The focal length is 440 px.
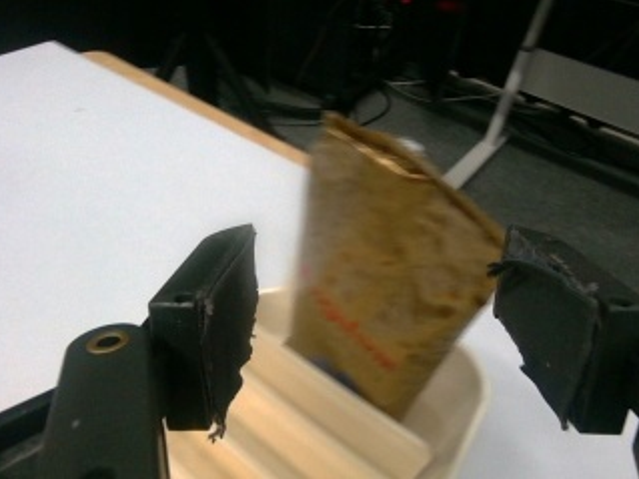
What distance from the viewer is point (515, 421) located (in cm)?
27.7

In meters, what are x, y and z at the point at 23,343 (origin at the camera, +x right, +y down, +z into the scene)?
(-0.196, 0.069, 0.292)

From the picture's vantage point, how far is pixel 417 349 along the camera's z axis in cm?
17.0

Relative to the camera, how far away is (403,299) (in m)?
0.17

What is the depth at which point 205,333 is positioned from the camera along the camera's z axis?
71 millimetres

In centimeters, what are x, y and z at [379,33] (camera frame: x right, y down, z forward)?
(24.8, -84.5, 176.5)

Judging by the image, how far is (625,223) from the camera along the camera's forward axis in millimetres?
1430

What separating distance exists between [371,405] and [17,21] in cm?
131.7

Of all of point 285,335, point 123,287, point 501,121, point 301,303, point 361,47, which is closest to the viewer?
point 301,303

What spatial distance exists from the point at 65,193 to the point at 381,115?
1.58 m

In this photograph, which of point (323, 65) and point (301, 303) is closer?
point (301, 303)

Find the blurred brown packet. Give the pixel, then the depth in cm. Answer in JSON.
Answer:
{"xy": [389, 289], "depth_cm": 16.9}

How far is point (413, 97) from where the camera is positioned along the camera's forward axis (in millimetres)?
1951

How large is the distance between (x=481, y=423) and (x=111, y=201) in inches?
13.75

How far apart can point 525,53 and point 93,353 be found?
1651 millimetres

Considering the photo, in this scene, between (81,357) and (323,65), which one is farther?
(323,65)

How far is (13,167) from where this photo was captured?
1.368 feet

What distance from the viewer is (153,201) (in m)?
0.40
